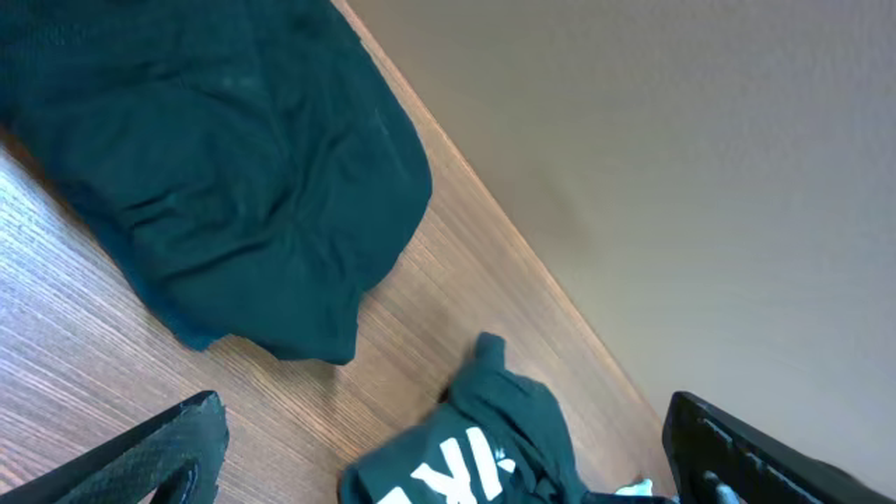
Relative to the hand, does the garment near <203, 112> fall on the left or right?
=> left
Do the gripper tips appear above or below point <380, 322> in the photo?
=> below
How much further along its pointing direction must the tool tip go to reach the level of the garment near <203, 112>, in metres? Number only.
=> 0.231
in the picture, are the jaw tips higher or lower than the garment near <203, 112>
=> lower
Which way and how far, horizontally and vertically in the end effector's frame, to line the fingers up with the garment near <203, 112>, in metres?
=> left 0.158, up 0.025
